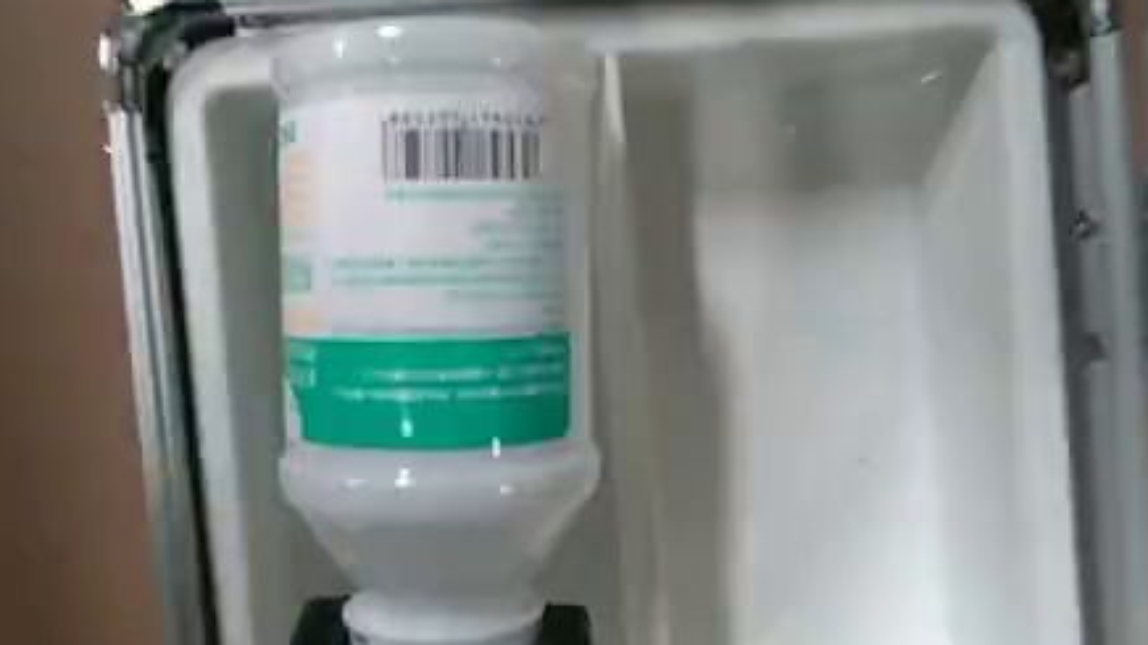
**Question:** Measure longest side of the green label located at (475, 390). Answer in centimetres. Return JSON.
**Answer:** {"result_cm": 3.6}

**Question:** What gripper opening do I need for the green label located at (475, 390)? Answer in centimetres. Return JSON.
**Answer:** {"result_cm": 1.3}

